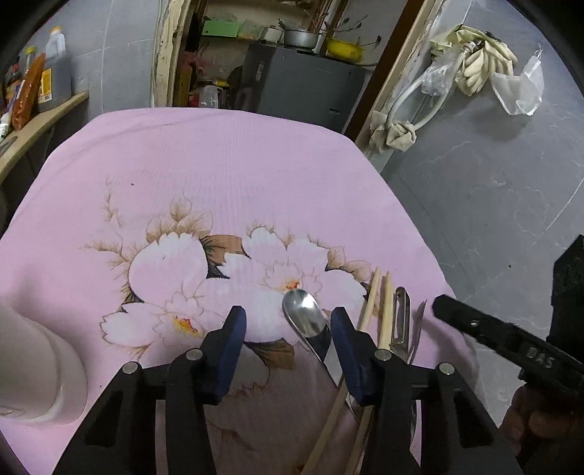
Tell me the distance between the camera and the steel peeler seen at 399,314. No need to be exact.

The distance from the camera to the steel peeler seen at 399,314 comes out to 15 cm.

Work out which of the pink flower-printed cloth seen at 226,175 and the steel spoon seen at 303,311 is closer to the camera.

Of the pink flower-printed cloth seen at 226,175 and the steel spoon seen at 303,311, the one in front from the camera's view is the steel spoon.

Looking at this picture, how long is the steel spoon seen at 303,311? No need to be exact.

Tip to tip, the steel spoon seen at 303,311 measures about 4 cm.

